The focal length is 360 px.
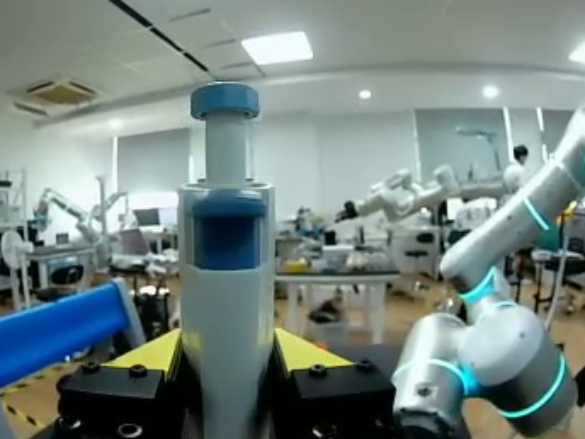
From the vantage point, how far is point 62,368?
204.0 cm

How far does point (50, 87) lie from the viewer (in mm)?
3246

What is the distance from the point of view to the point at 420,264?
192.04 inches

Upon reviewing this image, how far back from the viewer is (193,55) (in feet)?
10.455

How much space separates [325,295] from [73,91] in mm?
3683

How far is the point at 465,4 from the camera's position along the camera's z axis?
2.310m

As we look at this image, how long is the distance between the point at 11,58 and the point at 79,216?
68.72 inches

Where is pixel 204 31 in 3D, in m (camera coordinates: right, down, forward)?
(-0.696, -1.604, 2.716)

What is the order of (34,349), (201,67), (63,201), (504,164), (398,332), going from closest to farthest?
(34,349)
(63,201)
(398,332)
(201,67)
(504,164)

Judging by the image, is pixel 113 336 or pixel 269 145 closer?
pixel 113 336

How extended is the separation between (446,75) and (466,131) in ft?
5.719

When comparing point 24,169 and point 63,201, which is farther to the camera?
point 24,169

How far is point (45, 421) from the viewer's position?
1376 millimetres

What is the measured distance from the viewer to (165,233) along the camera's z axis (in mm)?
5486

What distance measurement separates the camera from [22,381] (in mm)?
1709

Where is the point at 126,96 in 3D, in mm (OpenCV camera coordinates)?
(-2117, -1612, 4144)

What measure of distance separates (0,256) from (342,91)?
484.6 cm
